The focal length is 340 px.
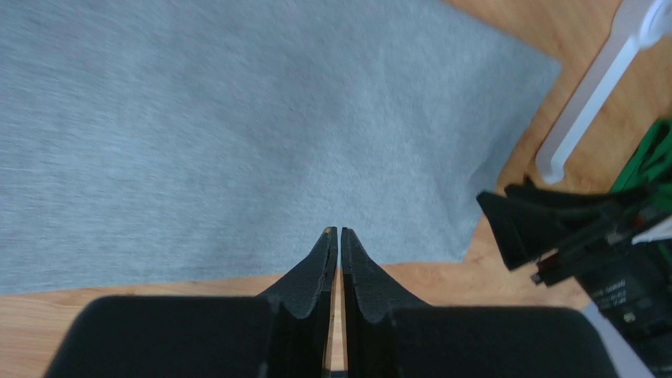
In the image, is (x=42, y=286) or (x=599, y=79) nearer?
(x=42, y=286)

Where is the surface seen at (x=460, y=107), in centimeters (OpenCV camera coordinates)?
(11.1, -7.8, 31.6)

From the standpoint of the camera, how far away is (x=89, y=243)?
0.228 meters

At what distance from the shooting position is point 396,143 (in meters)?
0.302

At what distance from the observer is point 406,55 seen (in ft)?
0.873

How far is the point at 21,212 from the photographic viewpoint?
20.2 centimetres

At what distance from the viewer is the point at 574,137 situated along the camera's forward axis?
38.7 centimetres

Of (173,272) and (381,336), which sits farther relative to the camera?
(173,272)

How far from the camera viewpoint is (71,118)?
0.192 meters

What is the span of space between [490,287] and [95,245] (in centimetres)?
49.3

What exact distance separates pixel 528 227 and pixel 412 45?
0.625 ft

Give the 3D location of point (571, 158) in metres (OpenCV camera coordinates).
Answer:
(0.301, -0.044, 0.440)

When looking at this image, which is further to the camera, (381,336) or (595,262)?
(595,262)

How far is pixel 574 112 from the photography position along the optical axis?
0.379m

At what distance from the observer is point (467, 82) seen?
0.306 metres

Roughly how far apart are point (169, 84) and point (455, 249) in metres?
0.353

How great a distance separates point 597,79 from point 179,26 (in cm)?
41.0
